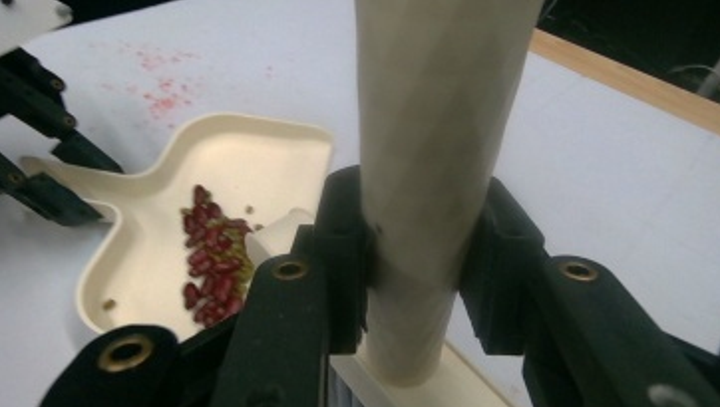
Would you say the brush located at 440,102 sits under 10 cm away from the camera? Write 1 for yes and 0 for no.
1
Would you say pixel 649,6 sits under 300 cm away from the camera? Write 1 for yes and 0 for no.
1
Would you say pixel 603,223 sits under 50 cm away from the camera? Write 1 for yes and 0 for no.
1
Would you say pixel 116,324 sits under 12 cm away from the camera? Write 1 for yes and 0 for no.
0
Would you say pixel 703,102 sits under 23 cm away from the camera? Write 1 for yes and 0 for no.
0
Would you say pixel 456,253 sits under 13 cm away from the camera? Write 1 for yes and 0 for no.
1
